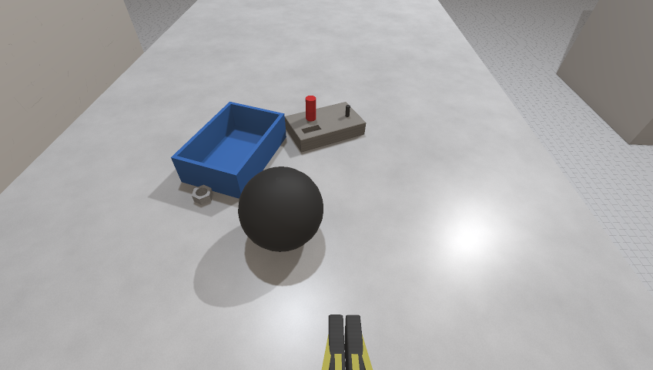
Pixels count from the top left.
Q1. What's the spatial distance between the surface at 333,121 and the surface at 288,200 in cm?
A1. 17

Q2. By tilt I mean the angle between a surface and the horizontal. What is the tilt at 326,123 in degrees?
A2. 0

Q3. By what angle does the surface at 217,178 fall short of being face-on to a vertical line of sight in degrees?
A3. 90

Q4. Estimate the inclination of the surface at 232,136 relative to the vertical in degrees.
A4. 90

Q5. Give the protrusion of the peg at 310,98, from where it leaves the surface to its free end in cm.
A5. 3

